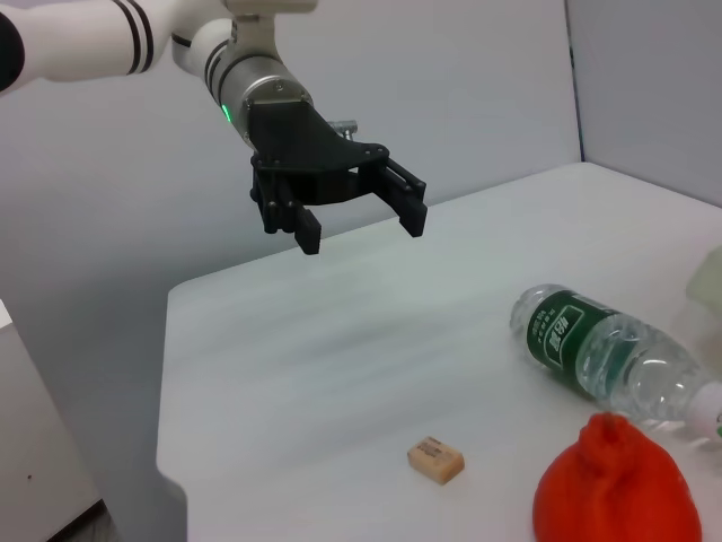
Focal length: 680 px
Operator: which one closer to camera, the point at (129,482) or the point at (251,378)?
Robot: point at (251,378)
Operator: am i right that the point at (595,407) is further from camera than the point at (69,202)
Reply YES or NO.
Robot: NO
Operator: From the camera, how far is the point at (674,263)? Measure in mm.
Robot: 641
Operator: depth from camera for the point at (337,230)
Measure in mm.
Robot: 946
